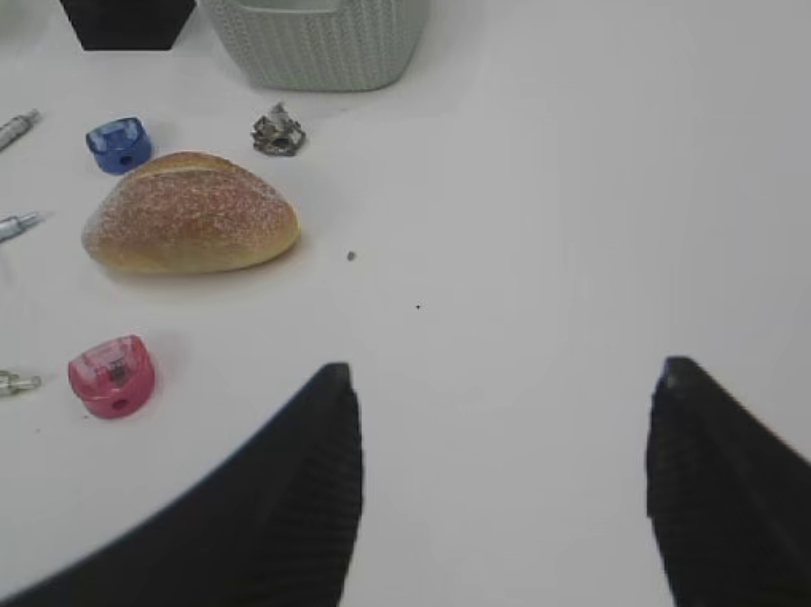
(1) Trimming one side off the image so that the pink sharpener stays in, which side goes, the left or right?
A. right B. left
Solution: A.
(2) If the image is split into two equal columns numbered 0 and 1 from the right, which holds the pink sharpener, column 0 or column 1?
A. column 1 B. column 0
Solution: A.
